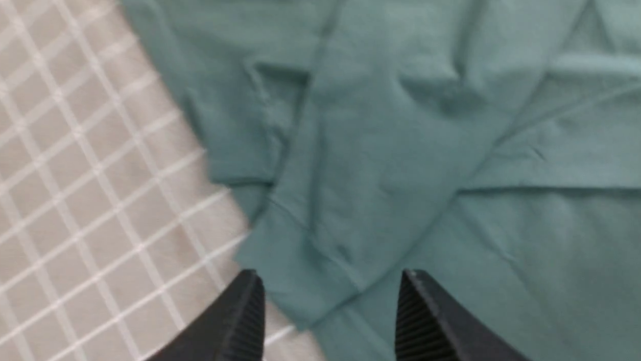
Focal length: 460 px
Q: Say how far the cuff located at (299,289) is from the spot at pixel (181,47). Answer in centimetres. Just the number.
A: 22.0
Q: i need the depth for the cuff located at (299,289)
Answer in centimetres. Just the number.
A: 34.6
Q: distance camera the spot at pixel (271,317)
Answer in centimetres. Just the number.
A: 35.6
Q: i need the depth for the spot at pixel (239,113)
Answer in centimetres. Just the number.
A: 37.2
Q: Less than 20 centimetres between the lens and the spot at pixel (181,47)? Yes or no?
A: no
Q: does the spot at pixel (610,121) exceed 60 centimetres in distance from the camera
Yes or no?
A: no
